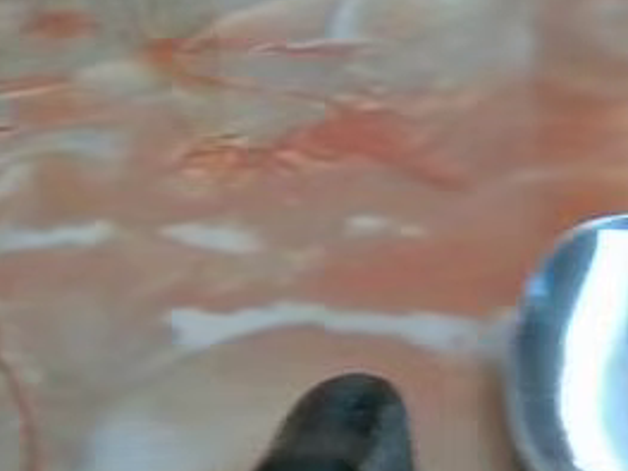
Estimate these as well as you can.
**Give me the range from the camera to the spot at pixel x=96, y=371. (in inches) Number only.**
7.0

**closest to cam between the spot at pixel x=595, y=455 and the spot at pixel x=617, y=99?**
spot at pixel x=595, y=455

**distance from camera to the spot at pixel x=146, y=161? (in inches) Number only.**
9.4

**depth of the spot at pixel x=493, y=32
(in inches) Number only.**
10.3

